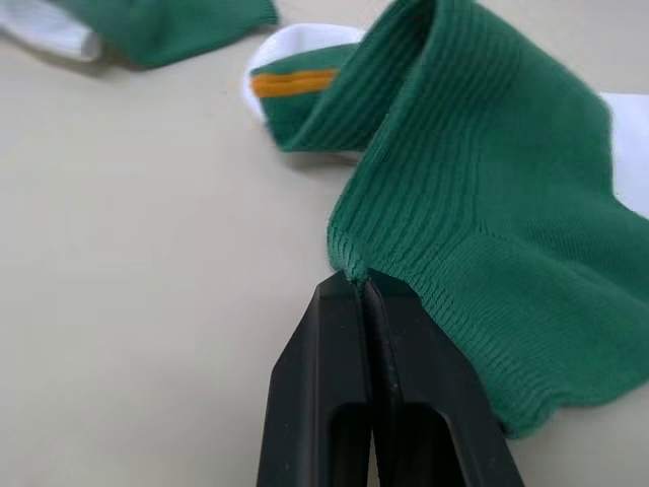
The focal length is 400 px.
Query: Is point (520, 363) nearer to the point the photo was taken from than point (529, 152)? (yes/no)
Result: yes
Query: hey which is further back, point (569, 72) or point (82, 82)
Result: That's point (82, 82).
Query: Estimate the distance between the camera and point (168, 80).
Result: Roughly 15.1 cm from the viewpoint.
